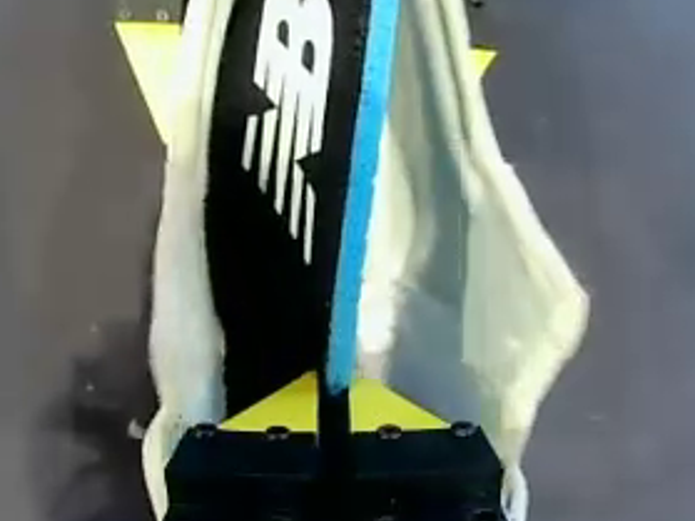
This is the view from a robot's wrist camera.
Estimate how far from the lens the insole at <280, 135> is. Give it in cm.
10.7 centimetres.
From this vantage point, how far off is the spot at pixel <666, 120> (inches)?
9.1 inches.
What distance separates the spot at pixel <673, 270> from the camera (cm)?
22.4 centimetres.
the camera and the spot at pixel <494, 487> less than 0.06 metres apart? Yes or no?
No.
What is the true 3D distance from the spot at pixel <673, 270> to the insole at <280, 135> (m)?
0.213 metres.
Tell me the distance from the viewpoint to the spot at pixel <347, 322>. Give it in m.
0.102 metres.
